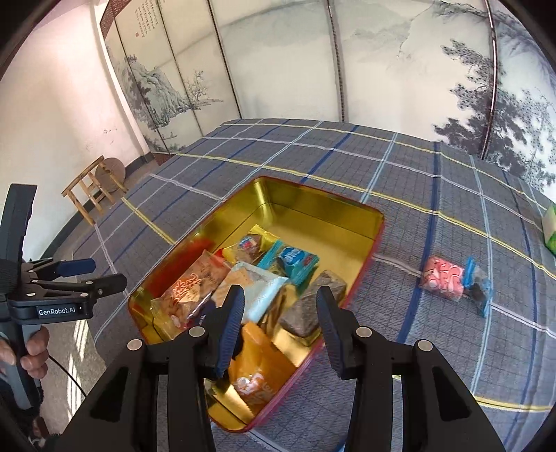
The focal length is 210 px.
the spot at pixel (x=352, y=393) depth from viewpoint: 5 in
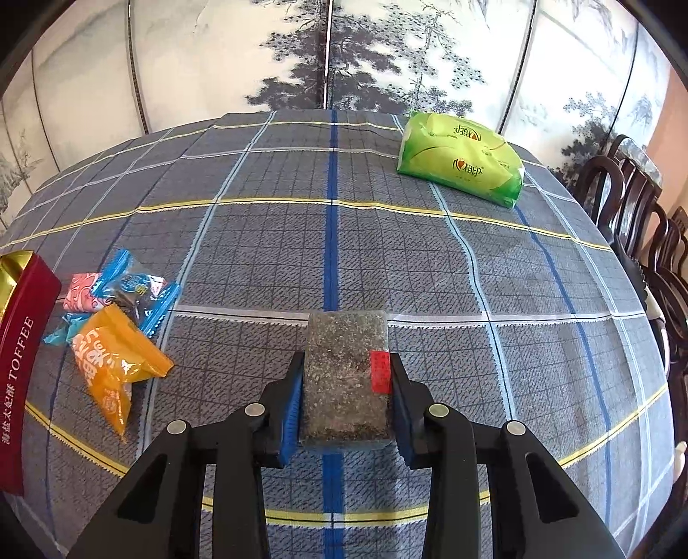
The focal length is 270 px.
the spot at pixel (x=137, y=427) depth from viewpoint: 4 in
